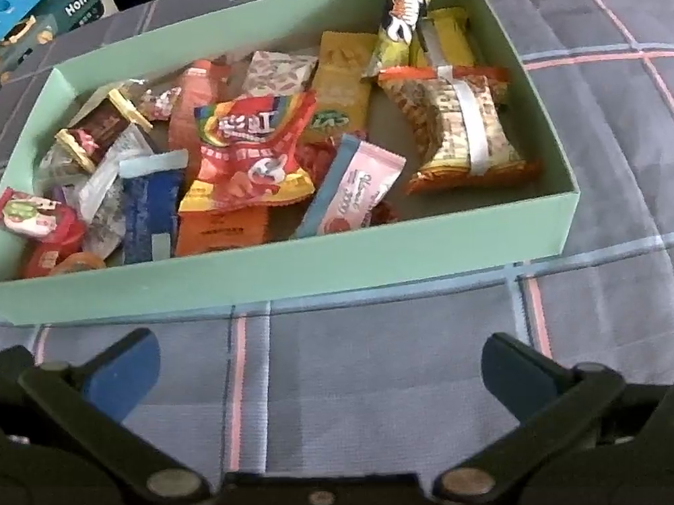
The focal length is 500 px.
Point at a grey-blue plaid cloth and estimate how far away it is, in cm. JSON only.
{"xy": [656, 148], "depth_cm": 28.2}
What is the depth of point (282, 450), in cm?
23.7
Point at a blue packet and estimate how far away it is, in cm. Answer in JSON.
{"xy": [149, 209], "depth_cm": 30.8}
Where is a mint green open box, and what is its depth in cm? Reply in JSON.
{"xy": [287, 266], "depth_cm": 25.6}
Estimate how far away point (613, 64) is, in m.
0.33
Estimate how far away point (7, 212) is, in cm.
31.8
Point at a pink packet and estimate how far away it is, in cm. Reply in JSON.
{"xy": [354, 192], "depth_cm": 27.2}
